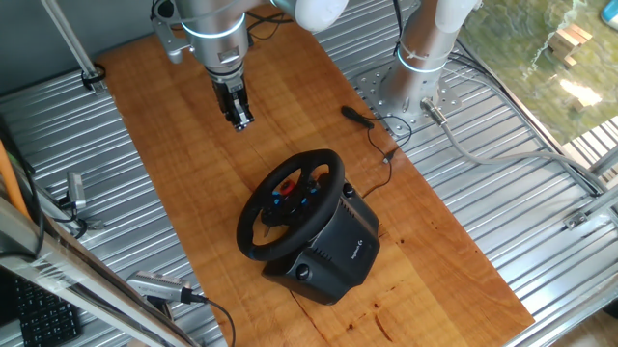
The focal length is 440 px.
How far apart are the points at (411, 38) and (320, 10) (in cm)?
46.4
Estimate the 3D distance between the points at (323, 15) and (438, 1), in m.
0.370
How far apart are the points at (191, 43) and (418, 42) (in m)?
0.539
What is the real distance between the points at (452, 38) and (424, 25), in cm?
7.8
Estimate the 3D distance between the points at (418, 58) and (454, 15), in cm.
14.4
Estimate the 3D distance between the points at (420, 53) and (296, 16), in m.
0.490
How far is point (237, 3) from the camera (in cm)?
66.0
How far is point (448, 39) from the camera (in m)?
0.995
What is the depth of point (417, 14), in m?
0.979
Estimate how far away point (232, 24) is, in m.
0.678
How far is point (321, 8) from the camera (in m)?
0.620
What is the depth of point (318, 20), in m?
0.637
